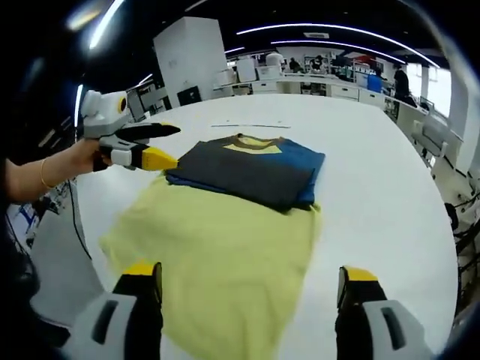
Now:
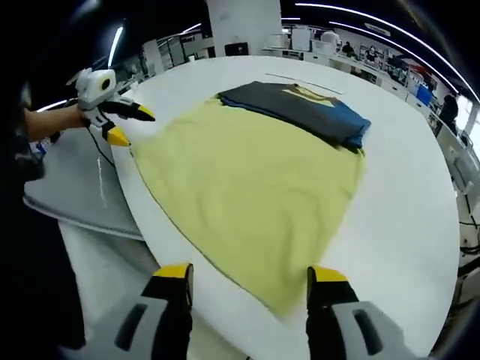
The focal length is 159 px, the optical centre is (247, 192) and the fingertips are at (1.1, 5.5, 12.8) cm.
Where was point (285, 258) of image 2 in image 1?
[244, 353]
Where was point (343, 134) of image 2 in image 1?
[292, 192]
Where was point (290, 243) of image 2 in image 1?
[246, 340]
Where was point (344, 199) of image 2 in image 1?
[297, 277]
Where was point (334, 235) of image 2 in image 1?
[290, 320]
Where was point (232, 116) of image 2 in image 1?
[177, 201]
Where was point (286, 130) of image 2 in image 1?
[231, 205]
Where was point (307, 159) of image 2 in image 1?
[253, 241]
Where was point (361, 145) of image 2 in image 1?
[314, 199]
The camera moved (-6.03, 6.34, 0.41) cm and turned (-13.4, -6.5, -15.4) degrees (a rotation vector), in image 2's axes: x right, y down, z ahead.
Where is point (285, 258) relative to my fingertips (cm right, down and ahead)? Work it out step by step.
Same point in image 1: (244, 353)
Lens distortion: too large to triangulate
Depth by eye ≈ 12.9 cm
Right of the camera ≈ 3.4 cm
Down from the camera ≈ 5.9 cm
From the fingertips = (right, down, depth) - fingertips = (3.4, 5.9, 12.9) - (1.1, 5.5, 12.8) = (2.3, 0.4, 0.1) cm
If I closed now, would that point be between the fingertips? maybe
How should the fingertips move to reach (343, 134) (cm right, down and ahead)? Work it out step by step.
Same point in image 1: (292, 192)
Lens distortion: too large to triangulate
Depth by eye ≈ 21.1 cm
Right of the camera ≈ 15.7 cm
Down from the camera ≈ -9.4 cm
From the fingertips = (right, down, depth) - fingertips = (15.7, -9.4, 21.1) - (1.1, 5.5, 12.8) = (14.6, -14.9, 8.3) cm
If I closed now, would that point be between the fingertips? no
